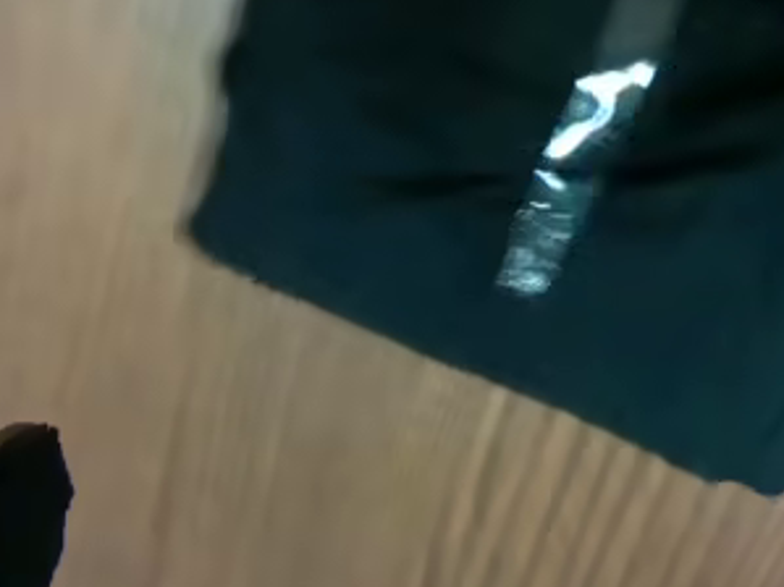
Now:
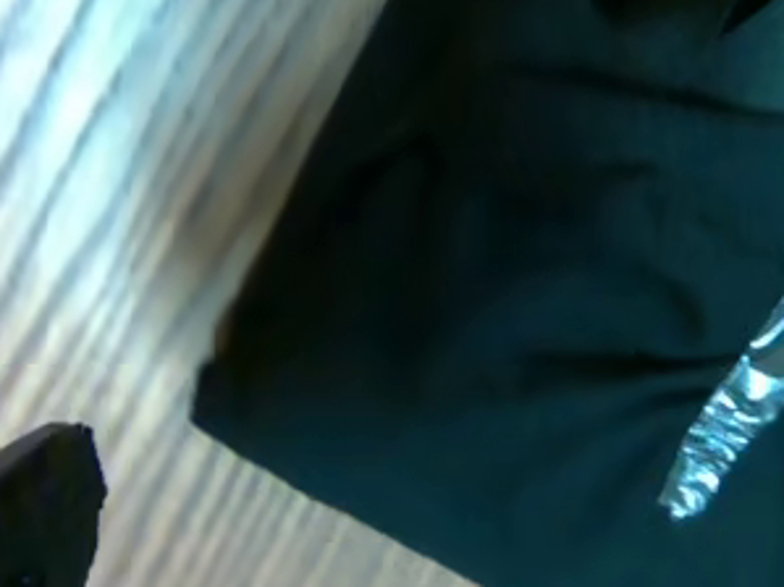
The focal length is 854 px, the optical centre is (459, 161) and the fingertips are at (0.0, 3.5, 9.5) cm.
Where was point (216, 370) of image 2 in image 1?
[191, 198]
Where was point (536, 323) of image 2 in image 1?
[367, 159]
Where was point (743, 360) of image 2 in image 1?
[537, 173]
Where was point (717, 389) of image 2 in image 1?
[524, 196]
